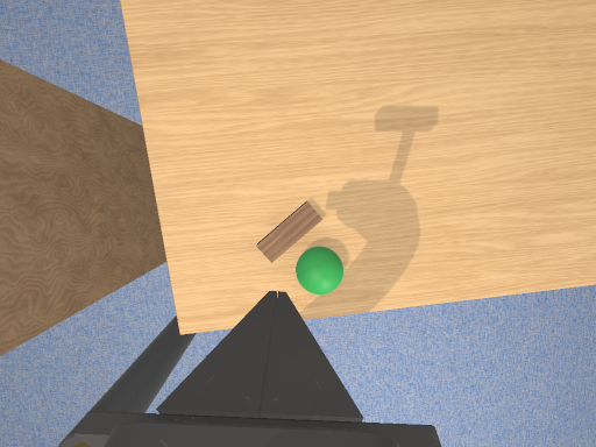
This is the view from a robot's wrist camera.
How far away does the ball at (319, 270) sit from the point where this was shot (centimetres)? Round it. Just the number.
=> 32
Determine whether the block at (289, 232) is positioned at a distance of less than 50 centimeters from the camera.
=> Yep
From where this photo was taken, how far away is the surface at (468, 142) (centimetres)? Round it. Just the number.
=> 37
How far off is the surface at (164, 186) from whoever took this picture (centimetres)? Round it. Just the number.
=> 36
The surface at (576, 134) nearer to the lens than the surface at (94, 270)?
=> Yep
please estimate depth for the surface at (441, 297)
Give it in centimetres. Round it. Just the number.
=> 40
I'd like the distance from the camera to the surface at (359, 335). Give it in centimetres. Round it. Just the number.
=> 138
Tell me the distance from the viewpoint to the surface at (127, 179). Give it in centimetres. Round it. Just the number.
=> 77
